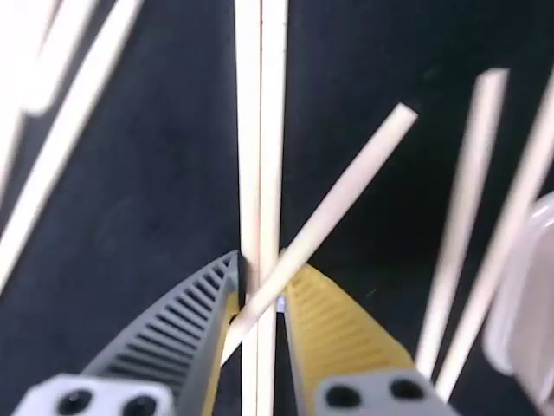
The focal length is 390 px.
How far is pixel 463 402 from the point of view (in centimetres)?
14.9

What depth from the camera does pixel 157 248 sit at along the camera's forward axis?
0.401 feet

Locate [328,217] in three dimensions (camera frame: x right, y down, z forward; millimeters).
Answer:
(18, 4, 117)

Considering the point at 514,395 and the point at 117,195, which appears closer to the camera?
the point at 117,195

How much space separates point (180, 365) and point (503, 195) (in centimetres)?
9.8

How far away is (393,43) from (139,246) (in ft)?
0.300

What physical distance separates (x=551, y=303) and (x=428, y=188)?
50 mm

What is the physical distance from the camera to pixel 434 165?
110 millimetres

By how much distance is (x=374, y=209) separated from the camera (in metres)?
0.116

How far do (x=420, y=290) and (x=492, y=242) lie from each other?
2.6 centimetres

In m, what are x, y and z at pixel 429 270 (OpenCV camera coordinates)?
(0.051, 0.021, 0.124)

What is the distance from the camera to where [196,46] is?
99mm

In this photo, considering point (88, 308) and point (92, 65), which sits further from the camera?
point (88, 308)

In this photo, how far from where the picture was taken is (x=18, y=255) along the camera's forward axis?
0.405 feet

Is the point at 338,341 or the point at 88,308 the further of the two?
the point at 88,308

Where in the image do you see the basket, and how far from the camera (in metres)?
[527, 295], 0.124 metres

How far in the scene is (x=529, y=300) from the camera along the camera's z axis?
0.123 m

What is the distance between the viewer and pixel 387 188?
0.371ft
